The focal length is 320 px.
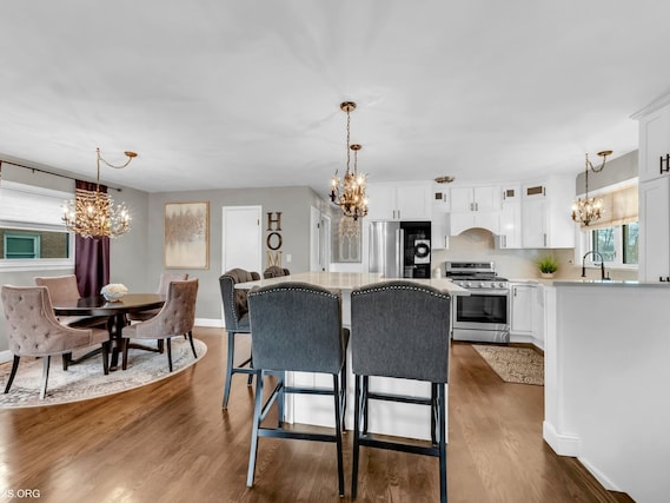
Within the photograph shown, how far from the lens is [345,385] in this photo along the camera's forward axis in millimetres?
2204

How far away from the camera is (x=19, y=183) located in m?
3.81

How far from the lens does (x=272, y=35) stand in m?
1.69

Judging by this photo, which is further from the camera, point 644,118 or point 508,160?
point 508,160

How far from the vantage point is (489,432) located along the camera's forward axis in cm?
227

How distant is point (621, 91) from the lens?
7.46ft

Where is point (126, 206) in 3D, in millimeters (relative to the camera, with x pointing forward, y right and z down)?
(5225, -3384, -727)

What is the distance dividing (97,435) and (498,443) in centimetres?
269

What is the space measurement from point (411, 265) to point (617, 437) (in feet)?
10.7

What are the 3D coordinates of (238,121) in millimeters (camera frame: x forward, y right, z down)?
(2759, -825, -1105)

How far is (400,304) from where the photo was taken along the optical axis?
1.60m

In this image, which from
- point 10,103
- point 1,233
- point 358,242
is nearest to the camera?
point 10,103

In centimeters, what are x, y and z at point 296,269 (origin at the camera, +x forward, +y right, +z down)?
(525, -63, 29)

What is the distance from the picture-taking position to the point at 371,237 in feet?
16.7

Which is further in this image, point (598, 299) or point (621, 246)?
point (621, 246)

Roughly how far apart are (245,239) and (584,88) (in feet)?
15.1

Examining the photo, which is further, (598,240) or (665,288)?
(598,240)

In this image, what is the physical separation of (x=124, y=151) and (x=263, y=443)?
3.30 meters

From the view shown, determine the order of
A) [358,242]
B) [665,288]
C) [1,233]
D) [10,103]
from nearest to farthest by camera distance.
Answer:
1. [665,288]
2. [10,103]
3. [1,233]
4. [358,242]

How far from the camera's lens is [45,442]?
2.11m

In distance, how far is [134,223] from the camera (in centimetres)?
542

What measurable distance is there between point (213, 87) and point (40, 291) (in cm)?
227

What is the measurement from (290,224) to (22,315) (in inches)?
131
